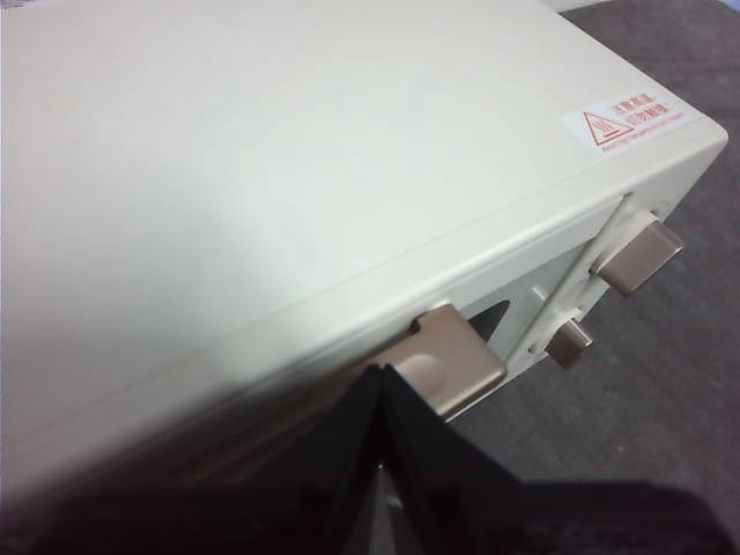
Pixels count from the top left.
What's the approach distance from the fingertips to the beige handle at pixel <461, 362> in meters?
0.011 m
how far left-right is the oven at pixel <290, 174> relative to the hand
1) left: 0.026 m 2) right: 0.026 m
1
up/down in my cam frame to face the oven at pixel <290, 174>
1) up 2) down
1
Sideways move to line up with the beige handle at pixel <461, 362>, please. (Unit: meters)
right: 0.020 m
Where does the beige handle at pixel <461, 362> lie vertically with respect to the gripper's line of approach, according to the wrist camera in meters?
up: 0.005 m
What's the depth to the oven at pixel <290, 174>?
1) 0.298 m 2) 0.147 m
2
